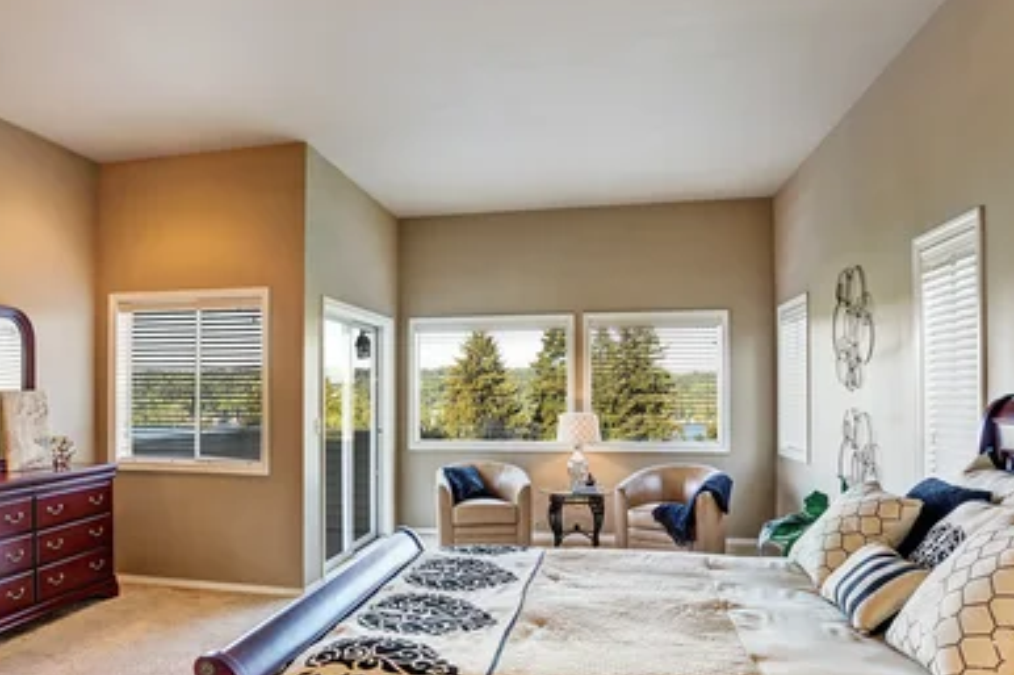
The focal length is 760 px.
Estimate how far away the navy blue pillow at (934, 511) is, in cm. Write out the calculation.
Edges: (899, 553), (991, 492)
True size: about 37.0 cm
Size in the image = sqrt((991 - 899)^2 + (553 - 492)^2) = 110 px
Distance from the camera = focal length * true size / size in the image = 760 * 37.0 / 110 = 255.6 cm
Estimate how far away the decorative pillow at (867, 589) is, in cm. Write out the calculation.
Edges: (912, 560), (848, 624)
True size: about 26.0 cm
Size in the image = sqrt((912 - 848)^2 + (624 - 560)^2) = 91 px
Distance from the camera = focal length * true size / size in the image = 760 * 26.0 / 91 = 217.1 cm
